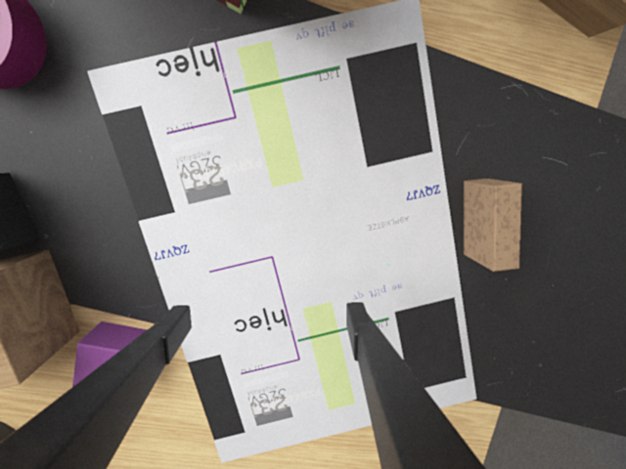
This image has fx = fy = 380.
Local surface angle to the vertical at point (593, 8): 0°
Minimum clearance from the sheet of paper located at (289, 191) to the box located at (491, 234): 0.006 m
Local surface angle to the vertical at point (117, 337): 0°
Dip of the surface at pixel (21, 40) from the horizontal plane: 89°
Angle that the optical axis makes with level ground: 77°
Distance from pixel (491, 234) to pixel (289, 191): 0.132 m
